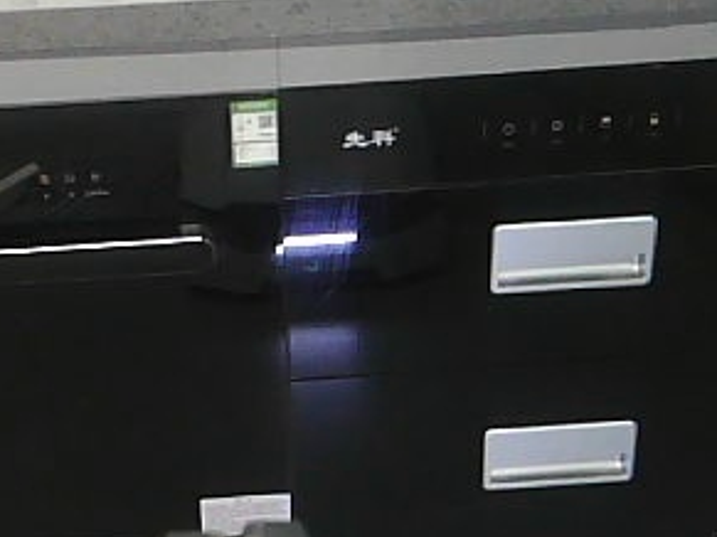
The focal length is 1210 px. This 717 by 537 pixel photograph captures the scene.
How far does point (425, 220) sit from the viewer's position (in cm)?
122.6

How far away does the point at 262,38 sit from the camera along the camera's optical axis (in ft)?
3.671

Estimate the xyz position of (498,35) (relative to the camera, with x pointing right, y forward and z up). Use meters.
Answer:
(0.128, 1.159, 0.214)

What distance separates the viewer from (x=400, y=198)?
47.72 inches

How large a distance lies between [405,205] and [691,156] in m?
0.280

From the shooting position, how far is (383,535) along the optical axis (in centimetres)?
136.6

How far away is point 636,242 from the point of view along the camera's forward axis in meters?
1.271

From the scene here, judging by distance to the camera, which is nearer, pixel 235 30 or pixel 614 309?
pixel 235 30

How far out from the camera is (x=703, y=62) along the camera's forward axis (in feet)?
3.960

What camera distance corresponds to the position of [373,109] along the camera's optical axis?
117.3 cm

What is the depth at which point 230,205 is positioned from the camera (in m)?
1.186

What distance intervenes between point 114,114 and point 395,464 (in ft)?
1.603

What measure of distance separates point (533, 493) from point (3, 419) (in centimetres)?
58.2

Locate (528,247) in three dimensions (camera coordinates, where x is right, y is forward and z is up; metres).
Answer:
(0.169, 1.255, 0.020)

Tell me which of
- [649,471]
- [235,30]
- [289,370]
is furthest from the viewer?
[649,471]

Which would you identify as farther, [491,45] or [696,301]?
[696,301]

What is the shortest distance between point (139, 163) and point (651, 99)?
49.2cm

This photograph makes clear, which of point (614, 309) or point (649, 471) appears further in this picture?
point (649, 471)

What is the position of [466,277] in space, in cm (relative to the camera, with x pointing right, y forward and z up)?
(10.9, 125.6, -0.9)

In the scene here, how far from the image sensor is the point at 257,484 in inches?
51.70

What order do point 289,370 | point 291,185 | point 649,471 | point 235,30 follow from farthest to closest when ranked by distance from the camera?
point 649,471
point 289,370
point 291,185
point 235,30

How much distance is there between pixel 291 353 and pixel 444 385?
16.8 cm

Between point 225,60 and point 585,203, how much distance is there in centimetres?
38.6
